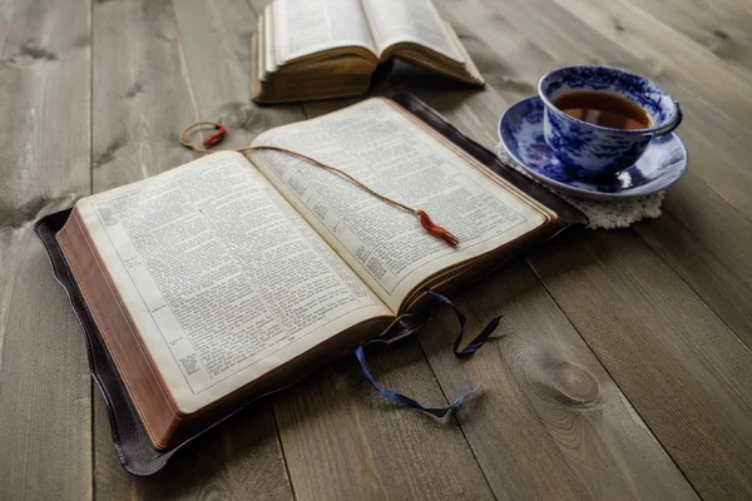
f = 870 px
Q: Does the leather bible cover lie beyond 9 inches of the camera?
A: Yes.
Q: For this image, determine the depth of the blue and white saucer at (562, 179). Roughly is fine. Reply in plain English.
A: Maybe 27 inches.
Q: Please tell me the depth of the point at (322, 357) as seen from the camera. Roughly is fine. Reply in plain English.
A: Maybe 21 inches.
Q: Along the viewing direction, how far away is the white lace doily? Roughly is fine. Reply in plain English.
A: The camera is 26 inches from the white lace doily.
